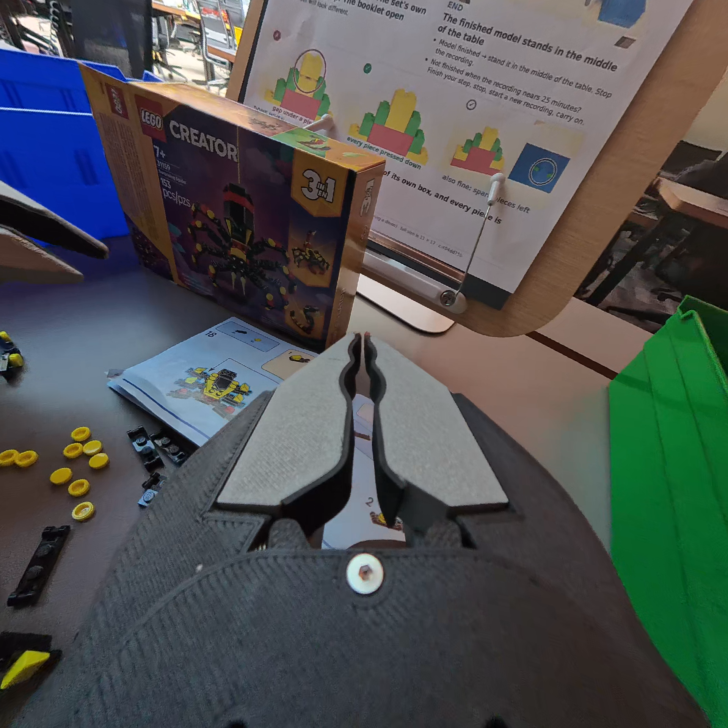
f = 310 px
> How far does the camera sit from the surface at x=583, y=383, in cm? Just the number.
31.5
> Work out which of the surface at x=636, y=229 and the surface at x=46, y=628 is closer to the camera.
surface at x=46, y=628
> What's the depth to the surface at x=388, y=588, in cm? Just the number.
4.8
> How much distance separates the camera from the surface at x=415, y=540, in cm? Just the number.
7.6
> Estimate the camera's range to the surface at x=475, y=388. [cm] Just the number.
27.3
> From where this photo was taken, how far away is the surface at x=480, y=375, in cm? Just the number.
28.9
